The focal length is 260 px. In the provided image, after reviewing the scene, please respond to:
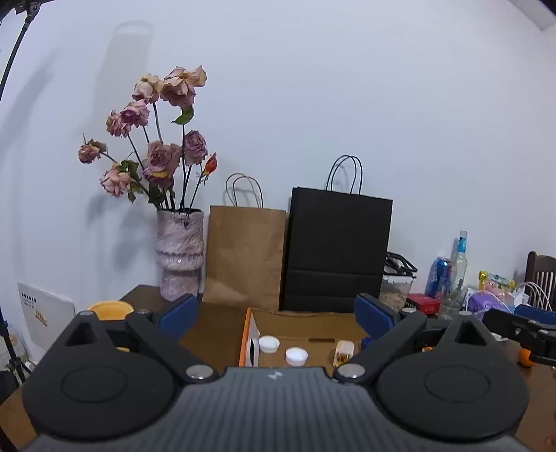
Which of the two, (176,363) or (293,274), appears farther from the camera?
(293,274)

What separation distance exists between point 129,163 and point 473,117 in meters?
1.121

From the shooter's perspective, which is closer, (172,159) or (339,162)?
(172,159)

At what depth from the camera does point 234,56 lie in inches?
25.24

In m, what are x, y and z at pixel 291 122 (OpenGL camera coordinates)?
(0.039, 0.307, -0.677)

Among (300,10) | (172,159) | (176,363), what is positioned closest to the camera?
(176,363)

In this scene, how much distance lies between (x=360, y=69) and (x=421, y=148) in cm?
31.1

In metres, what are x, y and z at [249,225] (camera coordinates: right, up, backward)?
(-0.071, 0.019, -0.661)

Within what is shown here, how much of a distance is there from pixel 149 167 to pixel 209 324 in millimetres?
367

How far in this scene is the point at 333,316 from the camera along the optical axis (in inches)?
20.58

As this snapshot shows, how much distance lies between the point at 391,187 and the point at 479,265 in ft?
1.639

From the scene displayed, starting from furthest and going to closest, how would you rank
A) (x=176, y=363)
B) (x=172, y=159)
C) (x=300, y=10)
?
(x=300, y=10) → (x=172, y=159) → (x=176, y=363)

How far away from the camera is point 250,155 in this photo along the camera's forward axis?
0.689m

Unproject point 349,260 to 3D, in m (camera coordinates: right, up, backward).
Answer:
(0.179, -0.070, -0.624)

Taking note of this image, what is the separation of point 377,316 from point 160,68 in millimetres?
872

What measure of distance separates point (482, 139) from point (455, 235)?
386mm

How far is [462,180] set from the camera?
0.709 metres

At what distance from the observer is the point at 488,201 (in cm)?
72.1

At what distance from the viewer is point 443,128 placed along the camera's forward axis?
2.239ft

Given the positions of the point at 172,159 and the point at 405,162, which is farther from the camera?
the point at 405,162

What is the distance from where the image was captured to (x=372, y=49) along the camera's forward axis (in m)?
0.642

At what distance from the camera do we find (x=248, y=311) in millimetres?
494

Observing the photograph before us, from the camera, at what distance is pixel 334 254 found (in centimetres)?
62.2
